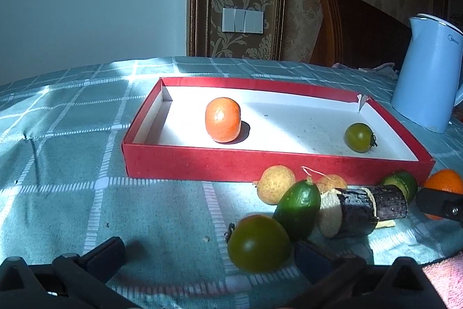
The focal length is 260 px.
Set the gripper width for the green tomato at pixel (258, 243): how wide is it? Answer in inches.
1.4 inches.

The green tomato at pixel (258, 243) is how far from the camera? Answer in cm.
13.1 centimetres.

